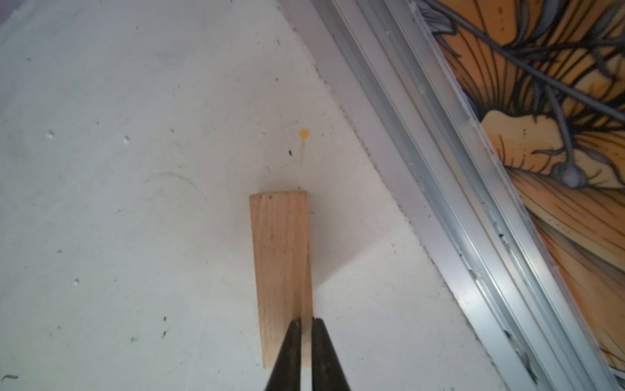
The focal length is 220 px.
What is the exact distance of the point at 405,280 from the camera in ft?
0.366

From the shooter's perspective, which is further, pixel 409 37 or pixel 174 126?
pixel 409 37

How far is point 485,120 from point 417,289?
113mm

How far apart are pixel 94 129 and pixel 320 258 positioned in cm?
12.5

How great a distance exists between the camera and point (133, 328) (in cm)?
11.7

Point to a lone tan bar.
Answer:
(281, 257)

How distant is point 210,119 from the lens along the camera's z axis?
0.343ft

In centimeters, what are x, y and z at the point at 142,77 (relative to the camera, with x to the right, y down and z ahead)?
(-7.7, -5.7, 10.3)

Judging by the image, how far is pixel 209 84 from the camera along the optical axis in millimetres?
103

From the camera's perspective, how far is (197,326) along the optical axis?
0.380 feet

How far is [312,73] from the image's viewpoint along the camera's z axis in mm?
102

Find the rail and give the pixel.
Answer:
(439,203)

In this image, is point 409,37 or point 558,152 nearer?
point 558,152

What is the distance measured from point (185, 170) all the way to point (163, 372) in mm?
104

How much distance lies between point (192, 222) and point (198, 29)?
84 mm

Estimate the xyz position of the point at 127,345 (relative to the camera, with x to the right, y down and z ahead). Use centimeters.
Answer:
(-9.7, 7.0, 11.8)

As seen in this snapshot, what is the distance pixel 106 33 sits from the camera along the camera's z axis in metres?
0.101

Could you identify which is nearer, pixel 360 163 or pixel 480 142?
pixel 360 163

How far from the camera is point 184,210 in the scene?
109mm
